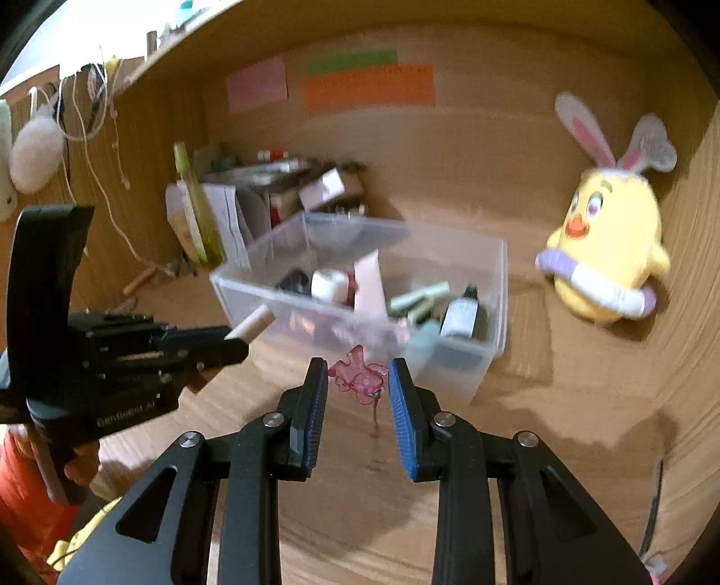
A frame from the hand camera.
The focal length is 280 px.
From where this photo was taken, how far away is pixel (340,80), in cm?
approximately 32.5 cm

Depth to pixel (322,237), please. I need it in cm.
approximately 36.3 cm

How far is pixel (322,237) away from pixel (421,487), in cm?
approximately 31.0 cm

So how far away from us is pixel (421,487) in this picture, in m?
approximately 0.153 m

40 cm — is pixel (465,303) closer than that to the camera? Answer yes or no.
yes

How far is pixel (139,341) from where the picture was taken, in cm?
approximately 14.5 cm

